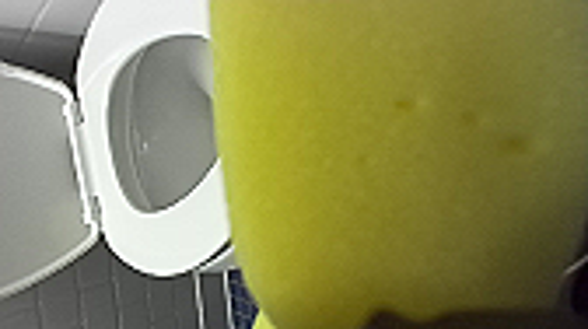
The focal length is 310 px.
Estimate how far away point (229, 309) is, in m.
1.063
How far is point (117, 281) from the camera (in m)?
0.820
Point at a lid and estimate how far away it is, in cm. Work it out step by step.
Location: (47, 225)
Opposite edges: (48, 274), (49, 78)
Size in the image = sqrt((49 - 48)^2 + (274 - 78)^2) = 196 px
Physical size ≈ 32.3 cm
Distance = focal length * physical size / size in the image = 310 * 32.3 / 196 = 51.1 cm
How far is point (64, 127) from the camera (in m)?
0.525
